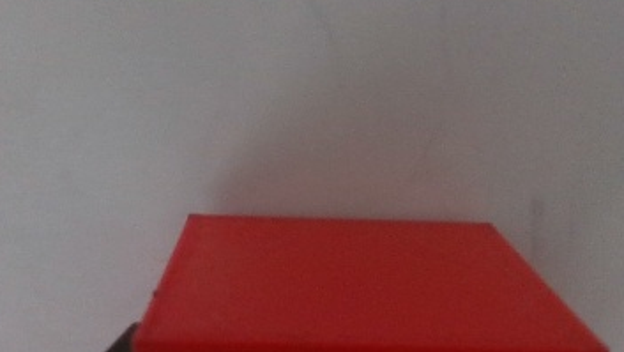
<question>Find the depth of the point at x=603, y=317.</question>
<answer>The point at x=603, y=317 sits about 13.7 centimetres away.</answer>
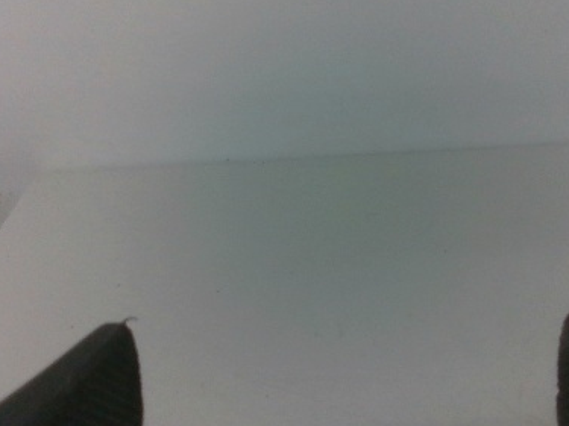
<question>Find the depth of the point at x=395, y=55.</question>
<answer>The point at x=395, y=55 sits about 60.6 centimetres away.</answer>
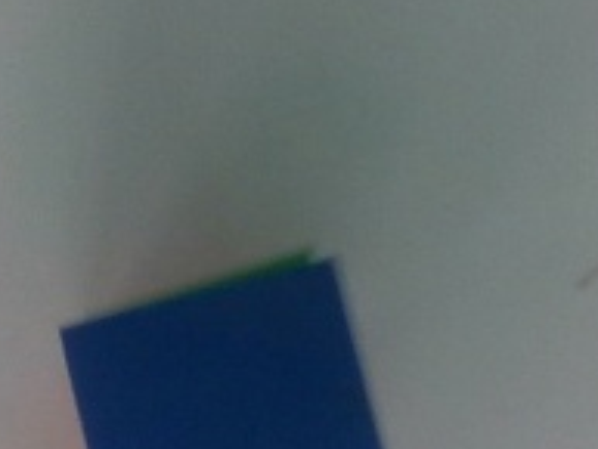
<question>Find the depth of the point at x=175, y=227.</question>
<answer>The point at x=175, y=227 sits about 40.0 centimetres away.</answer>
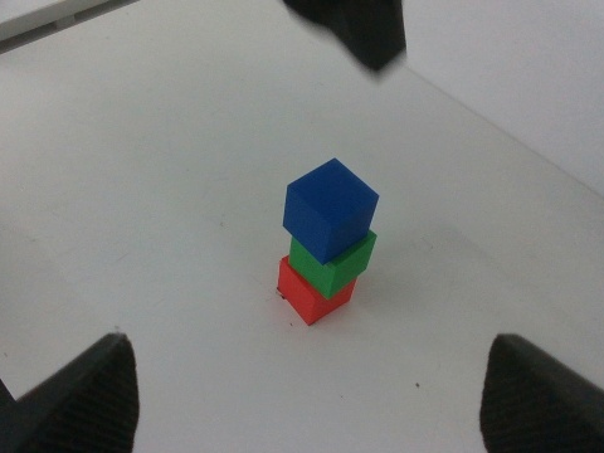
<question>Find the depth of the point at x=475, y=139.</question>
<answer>The point at x=475, y=139 sits about 72.3 centimetres away.</answer>
